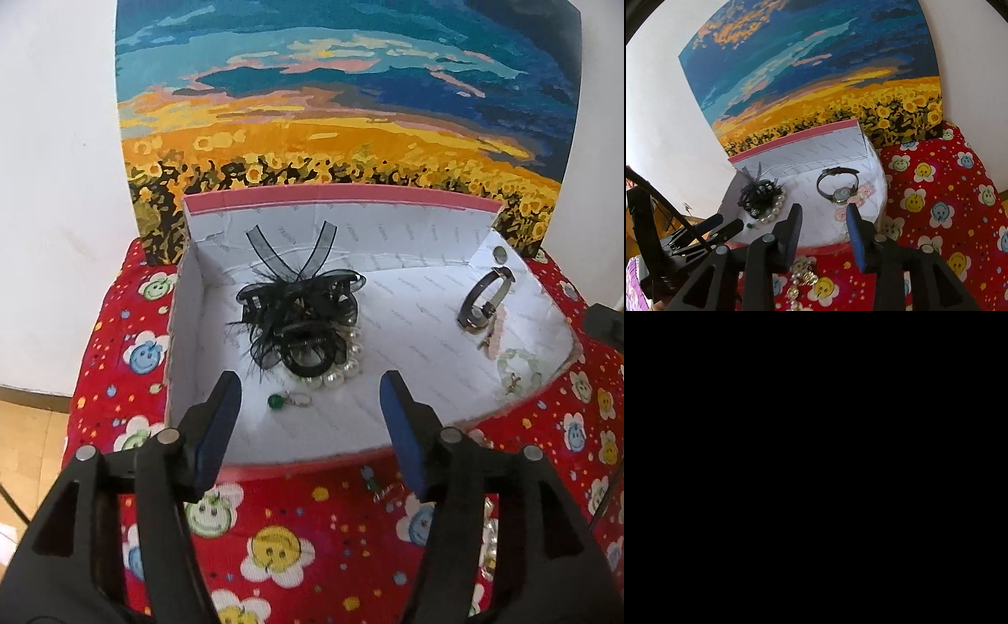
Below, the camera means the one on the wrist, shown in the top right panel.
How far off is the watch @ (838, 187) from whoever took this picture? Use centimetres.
25.1 cm
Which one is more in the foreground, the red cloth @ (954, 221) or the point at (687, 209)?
the red cloth @ (954, 221)
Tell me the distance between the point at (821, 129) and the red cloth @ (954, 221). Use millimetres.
229 mm
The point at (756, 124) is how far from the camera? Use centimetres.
31.0 cm
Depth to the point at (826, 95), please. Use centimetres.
25.3 cm
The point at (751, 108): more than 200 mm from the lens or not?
yes
